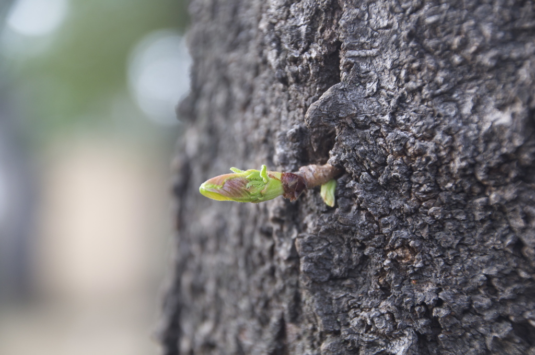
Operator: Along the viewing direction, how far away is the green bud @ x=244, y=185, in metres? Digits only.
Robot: 0.055
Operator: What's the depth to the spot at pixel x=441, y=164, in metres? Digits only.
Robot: 0.054
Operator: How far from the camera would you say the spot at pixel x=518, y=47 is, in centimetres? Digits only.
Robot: 4.8
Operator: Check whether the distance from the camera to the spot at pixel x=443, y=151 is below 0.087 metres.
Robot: Yes.
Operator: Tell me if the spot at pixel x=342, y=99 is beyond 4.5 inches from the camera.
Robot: No.
